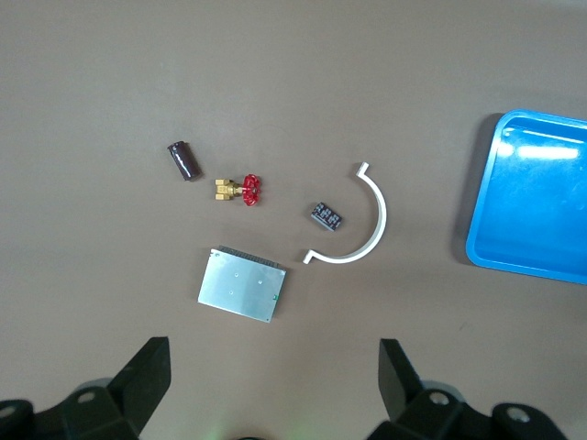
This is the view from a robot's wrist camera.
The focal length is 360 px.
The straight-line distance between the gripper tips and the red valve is 43 cm.
